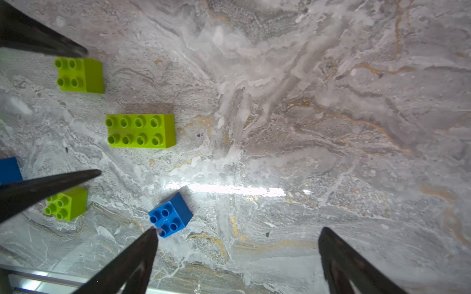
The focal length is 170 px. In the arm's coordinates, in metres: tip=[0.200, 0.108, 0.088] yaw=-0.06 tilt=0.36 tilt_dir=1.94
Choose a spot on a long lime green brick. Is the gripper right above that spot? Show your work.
Long lime green brick: pixel (135, 131)
Where the gripper would land: (248, 184)
Offset right in the picture ≈ -0.112 m
Offset up in the picture ≈ 0.051 m
Picture right, in the arm's axes = (cos(yaw), sin(yaw)) = (cos(-0.06), sin(-0.06)) = (0.998, -0.060)
Picture up, in the arm's axes = (-sin(yaw), cos(yaw)) = (0.060, 0.998)
Move = offset right × picture right + offset up × picture up = -0.112 × (0.998, -0.060) + 0.051 × (0.060, 0.998) = (-0.109, 0.058) m
New position = tip + move = (0.200, 0.108) + (-0.109, 0.058) = (0.091, 0.166) m
Length of the move = √((-0.109)² + 0.058²) = 0.123 m
Lined up (within 0.02 m)? 0.123 ≥ 0.02, so no
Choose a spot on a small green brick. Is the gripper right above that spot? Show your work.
Small green brick: pixel (66, 204)
Where the gripper would land: (248, 184)
Offset right in the picture ≈ -0.211 m
Offset up in the picture ≈ -0.032 m
Picture right, in the arm's axes = (cos(yaw), sin(yaw)) = (cos(-0.06), sin(-0.06)) = (0.998, -0.060)
Picture up, in the arm's axes = (-sin(yaw), cos(yaw)) = (0.060, 0.998)
Move = offset right × picture right + offset up × picture up = -0.211 × (0.998, -0.060) + (-0.032) × (0.060, 0.998) = (-0.212, -0.019) m
New position = tip + move = (0.200, 0.108) + (-0.212, -0.019) = (-0.012, 0.089) m
Length of the move = √((-0.212)² + (-0.019)²) = 0.213 m
Lined up (within 0.02 m)? 0.213 ≥ 0.02, so no
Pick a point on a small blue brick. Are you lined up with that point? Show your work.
Small blue brick: pixel (170, 216)
Where the gripper would land: (248, 184)
Offset right in the picture ≈ -0.079 m
Offset up in the picture ≈ -0.033 m
Picture right, in the arm's axes = (cos(yaw), sin(yaw)) = (cos(-0.06), sin(-0.06)) = (0.998, -0.060)
Picture up, in the arm's axes = (-sin(yaw), cos(yaw)) = (0.060, 0.998)
Move = offset right × picture right + offset up × picture up = -0.079 × (0.998, -0.060) + (-0.033) × (0.060, 0.998) = (-0.081, -0.028) m
New position = tip + move = (0.200, 0.108) + (-0.081, -0.028) = (0.119, 0.080) m
Length of the move = √((-0.081)² + (-0.028)²) = 0.086 m
Lined up (within 0.02 m)? 0.086 ≥ 0.02, so no
